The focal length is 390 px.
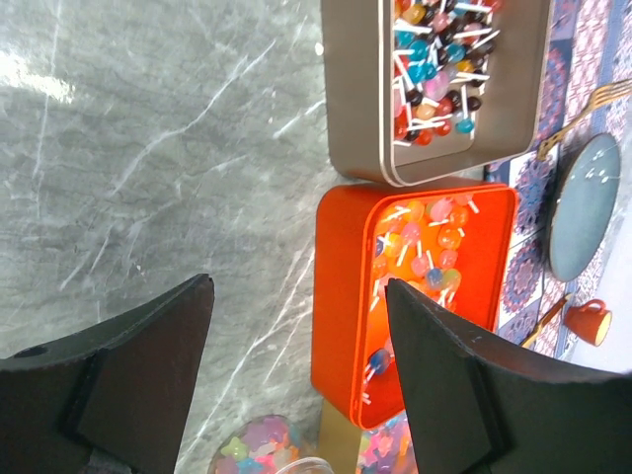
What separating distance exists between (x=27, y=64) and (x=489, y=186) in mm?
317

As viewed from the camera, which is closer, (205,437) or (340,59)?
(340,59)

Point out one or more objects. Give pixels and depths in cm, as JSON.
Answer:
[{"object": "candies", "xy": [449, 239], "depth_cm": 37.9}]

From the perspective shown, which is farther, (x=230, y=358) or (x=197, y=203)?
(x=230, y=358)

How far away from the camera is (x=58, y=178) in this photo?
0.187m

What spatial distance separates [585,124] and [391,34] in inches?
17.74

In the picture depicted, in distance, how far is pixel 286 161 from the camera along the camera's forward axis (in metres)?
0.261

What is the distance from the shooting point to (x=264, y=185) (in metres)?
0.256

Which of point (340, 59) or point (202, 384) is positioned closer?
point (340, 59)

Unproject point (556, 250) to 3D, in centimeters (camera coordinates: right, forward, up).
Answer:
(34.3, 54.3, -1.5)

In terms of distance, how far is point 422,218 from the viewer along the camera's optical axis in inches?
14.03

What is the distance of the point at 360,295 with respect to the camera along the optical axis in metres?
0.262

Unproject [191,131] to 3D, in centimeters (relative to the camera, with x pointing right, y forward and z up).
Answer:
(-7.0, 21.9, 6.1)

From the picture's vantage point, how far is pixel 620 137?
24.14 inches

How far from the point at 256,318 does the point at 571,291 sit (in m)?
0.616

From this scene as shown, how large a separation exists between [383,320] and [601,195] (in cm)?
46.0

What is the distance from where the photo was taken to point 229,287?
260 millimetres

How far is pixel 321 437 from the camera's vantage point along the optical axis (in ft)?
1.161
